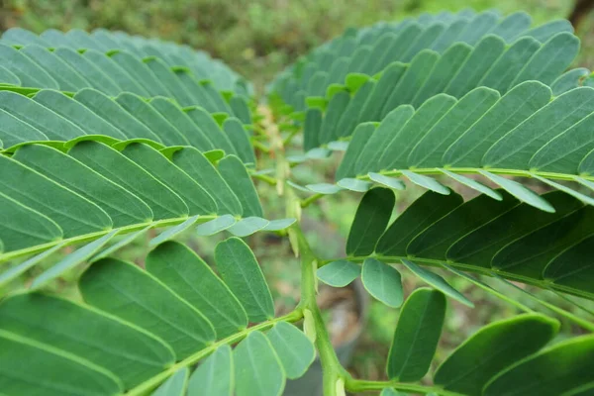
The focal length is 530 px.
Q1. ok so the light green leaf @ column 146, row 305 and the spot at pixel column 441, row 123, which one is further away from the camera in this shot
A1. That's the spot at pixel column 441, row 123.

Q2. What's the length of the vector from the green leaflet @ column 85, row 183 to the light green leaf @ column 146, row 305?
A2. Around 2.0 cm, point to point.

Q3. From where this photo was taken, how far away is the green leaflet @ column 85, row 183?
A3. Roughly 7.3 cm from the viewpoint.

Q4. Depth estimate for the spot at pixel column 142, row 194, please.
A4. The spot at pixel column 142, row 194 sits about 7.6 cm away.

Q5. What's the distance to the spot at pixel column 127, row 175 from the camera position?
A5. It's about 7.6 cm away.

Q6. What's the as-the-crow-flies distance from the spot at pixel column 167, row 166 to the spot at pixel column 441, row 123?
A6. Just about 4.5 cm.

